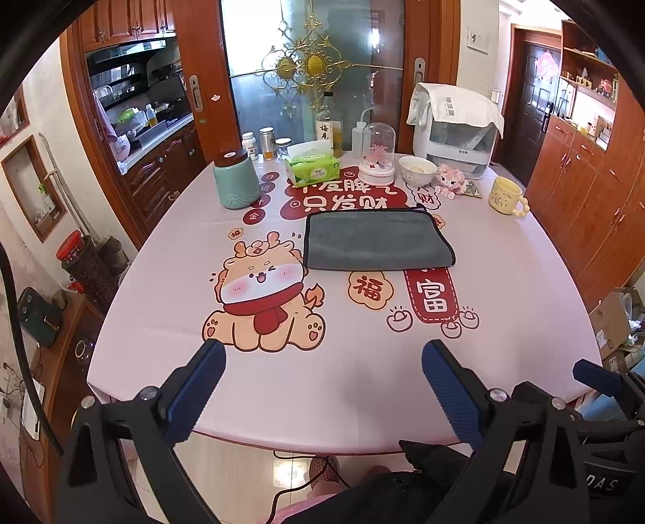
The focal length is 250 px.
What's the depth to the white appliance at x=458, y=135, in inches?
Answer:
Approximately 23.6 inches
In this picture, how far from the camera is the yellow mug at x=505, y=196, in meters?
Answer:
Approximately 0.529 meters
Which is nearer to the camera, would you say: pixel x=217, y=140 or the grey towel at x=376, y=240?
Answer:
The grey towel at x=376, y=240
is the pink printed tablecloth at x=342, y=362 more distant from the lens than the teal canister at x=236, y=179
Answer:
No
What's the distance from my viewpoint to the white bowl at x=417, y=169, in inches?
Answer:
Approximately 25.0 inches
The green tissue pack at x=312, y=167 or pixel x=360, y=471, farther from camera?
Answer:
Pixel x=360, y=471
